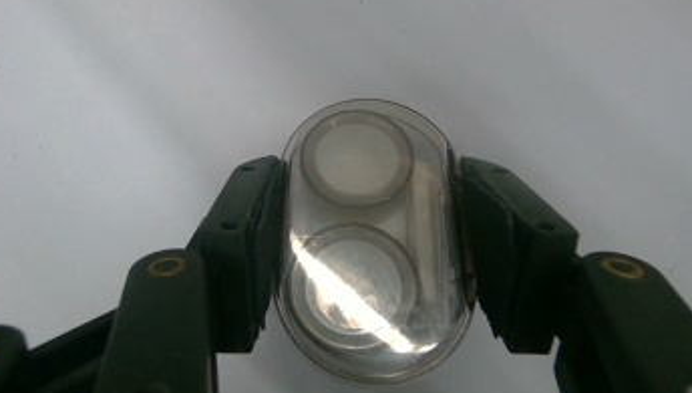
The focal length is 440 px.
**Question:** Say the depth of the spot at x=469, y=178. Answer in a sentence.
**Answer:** From the viewpoint of this photo, the spot at x=469, y=178 is 8.9 cm away.

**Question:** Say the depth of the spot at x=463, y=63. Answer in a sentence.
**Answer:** From the viewpoint of this photo, the spot at x=463, y=63 is 13.7 cm away.

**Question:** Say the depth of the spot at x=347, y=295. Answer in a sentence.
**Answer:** From the viewpoint of this photo, the spot at x=347, y=295 is 7.4 cm away.

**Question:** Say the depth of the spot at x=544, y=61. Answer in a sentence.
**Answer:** From the viewpoint of this photo, the spot at x=544, y=61 is 13.8 cm away.

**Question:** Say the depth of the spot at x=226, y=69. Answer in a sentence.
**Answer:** From the viewpoint of this photo, the spot at x=226, y=69 is 13.6 cm away.

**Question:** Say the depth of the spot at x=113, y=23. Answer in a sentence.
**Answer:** From the viewpoint of this photo, the spot at x=113, y=23 is 13.7 cm away.

